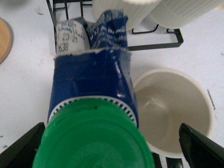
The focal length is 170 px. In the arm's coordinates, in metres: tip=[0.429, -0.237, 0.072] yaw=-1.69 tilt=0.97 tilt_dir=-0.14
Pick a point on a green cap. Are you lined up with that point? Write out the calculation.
Green cap: pixel (93, 147)
Where the gripper would land if lowered straight down: (108, 124)
Offset right in the picture ≈ -0.011 m
Offset up in the picture ≈ -0.017 m
Picture right, in the arm's axes = (cos(yaw), sin(yaw)) = (cos(-1.69), sin(-1.69)) = (-0.119, -0.993)
Picture up, in the arm's axes = (-sin(yaw), cos(yaw)) = (0.993, -0.119)
Move = offset right × picture right + offset up × picture up = -0.011 × (-0.119, -0.993) + (-0.017) × (0.993, -0.119) = (-0.016, 0.013) m
Target = tip + move = (0.429, -0.237) + (-0.016, 0.013) = (0.413, -0.224) m
Distance to move = √((-0.016)² + 0.013²) = 0.021 m
Lined up (within 0.02 m)? 0.021 ≥ 0.02, so no
